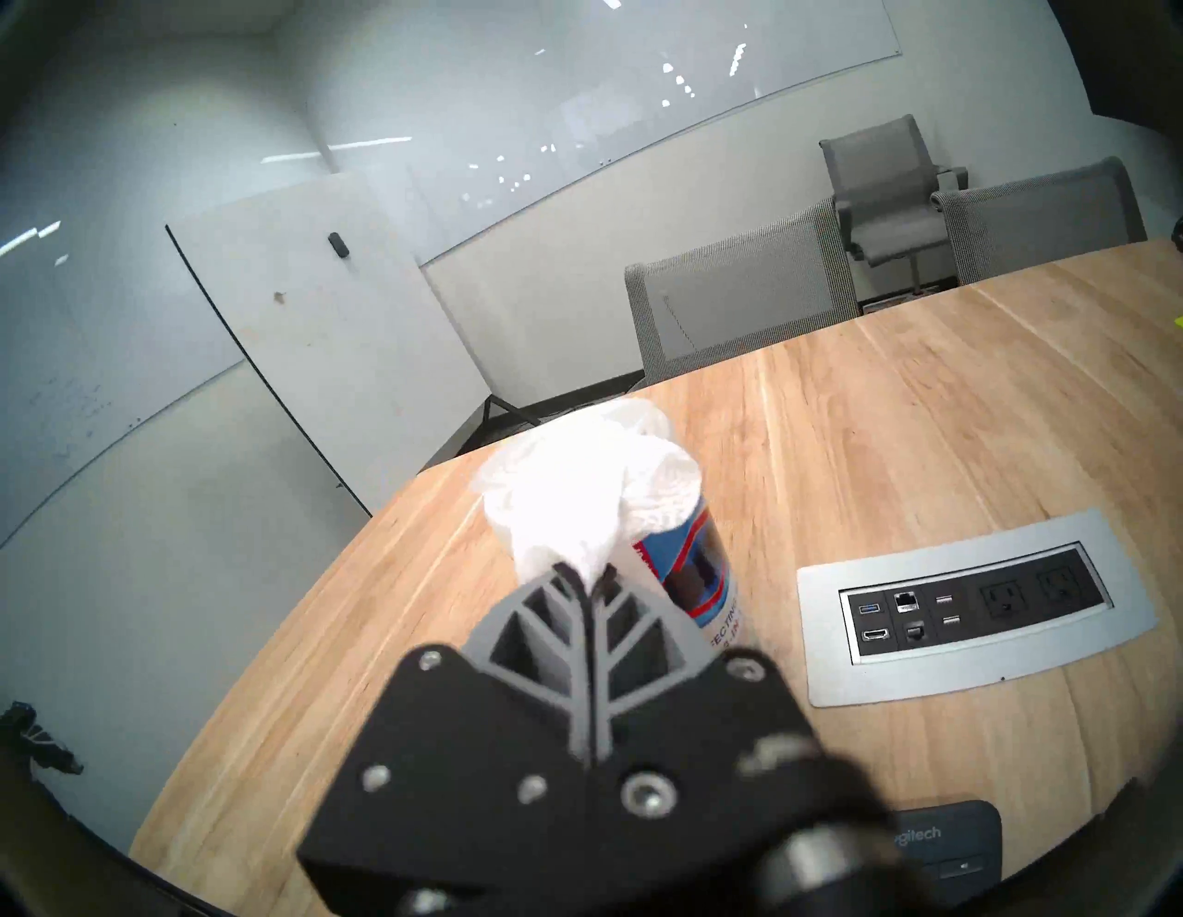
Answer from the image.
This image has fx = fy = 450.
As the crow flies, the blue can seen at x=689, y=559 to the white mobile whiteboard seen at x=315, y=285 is 88.3 inches.
